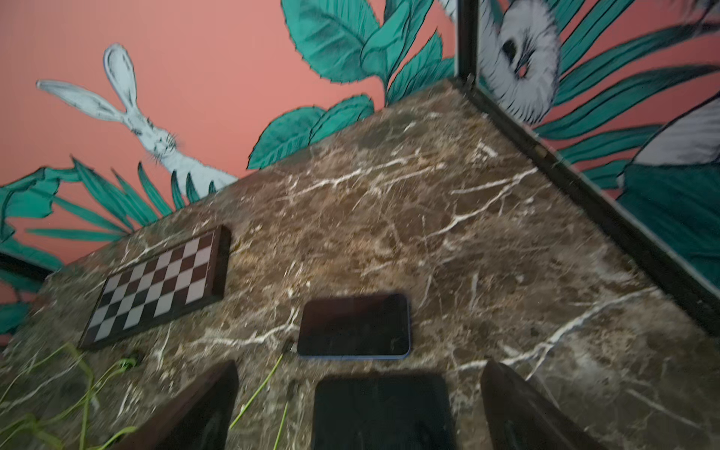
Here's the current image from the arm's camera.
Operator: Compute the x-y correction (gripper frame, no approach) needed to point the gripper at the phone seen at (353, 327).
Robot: Left 0.6 centimeters and down 15.4 centimeters.
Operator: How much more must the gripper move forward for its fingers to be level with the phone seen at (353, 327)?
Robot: 17.0 centimeters.
